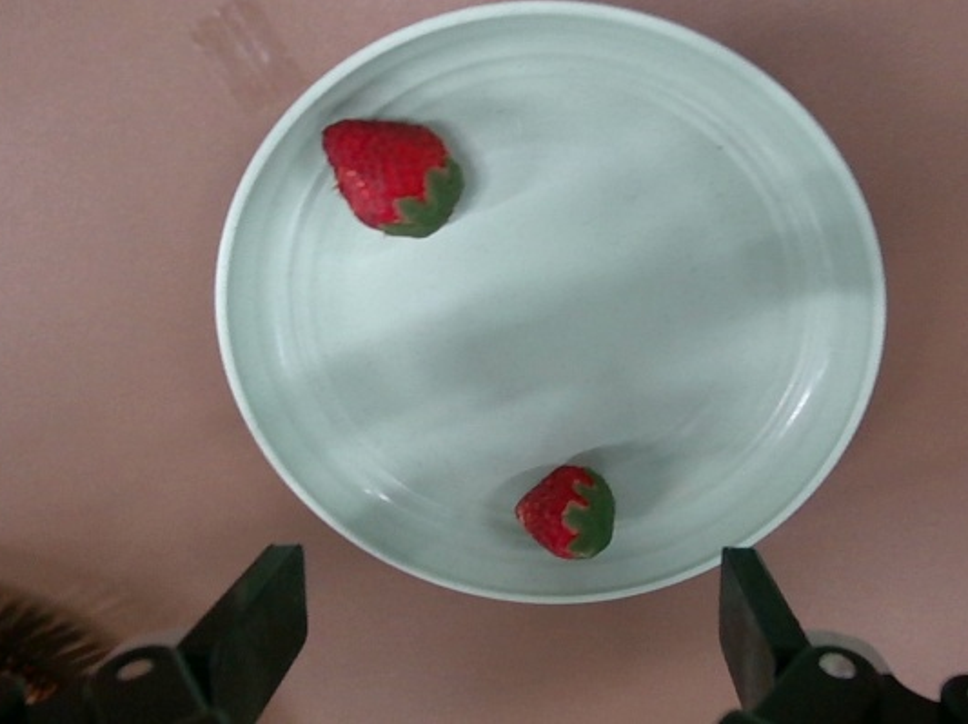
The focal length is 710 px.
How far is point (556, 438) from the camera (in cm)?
24.8
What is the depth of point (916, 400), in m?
0.247
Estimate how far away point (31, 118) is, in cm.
21.3
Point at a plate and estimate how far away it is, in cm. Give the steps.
Pixel: (736, 215)
Opposite edges: (215, 303), (885, 303)
Size in pixels = 885 - 215 = 670 px
Actual size: about 19.4 cm
Depth = focal length * actual size / size in pixels = 710 * 19.4 / 670 = 20.6 cm
